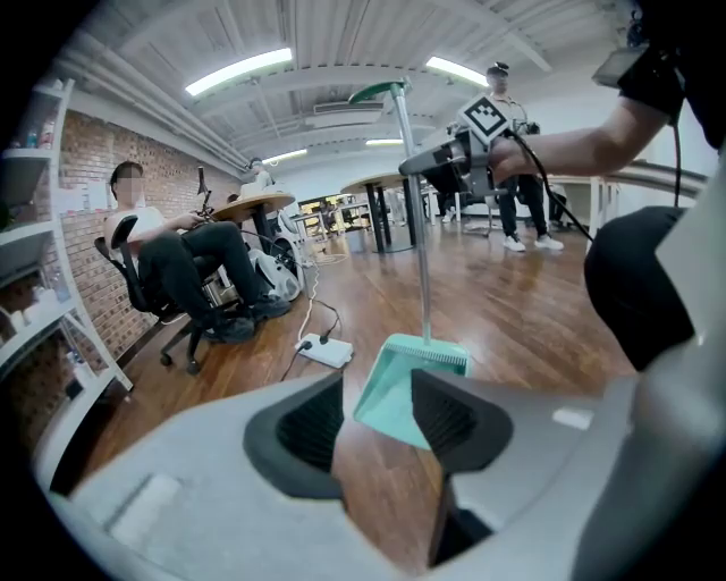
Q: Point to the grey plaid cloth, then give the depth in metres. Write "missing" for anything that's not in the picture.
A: missing
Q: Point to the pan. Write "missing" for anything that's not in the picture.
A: (401,388)
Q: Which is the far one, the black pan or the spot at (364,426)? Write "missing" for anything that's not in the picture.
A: missing
